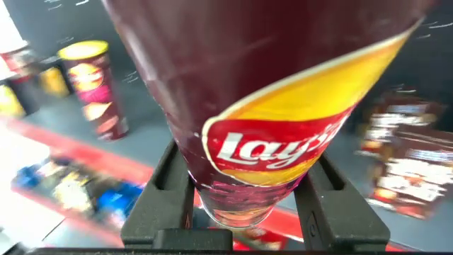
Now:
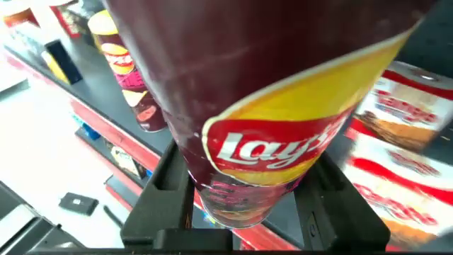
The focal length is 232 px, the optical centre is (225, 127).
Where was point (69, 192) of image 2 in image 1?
out of view
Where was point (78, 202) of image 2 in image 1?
out of view
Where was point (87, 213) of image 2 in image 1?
out of view
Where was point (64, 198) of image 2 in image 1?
out of view
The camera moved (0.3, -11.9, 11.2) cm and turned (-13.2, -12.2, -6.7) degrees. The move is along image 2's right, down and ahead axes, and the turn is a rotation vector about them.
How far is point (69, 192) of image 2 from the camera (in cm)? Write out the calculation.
Match in image 1: out of view, so can't triangulate
Estimated depth: about 172.8 cm
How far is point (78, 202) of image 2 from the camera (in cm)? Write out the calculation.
Match in image 1: out of view, so can't triangulate
Estimated depth: about 168.3 cm
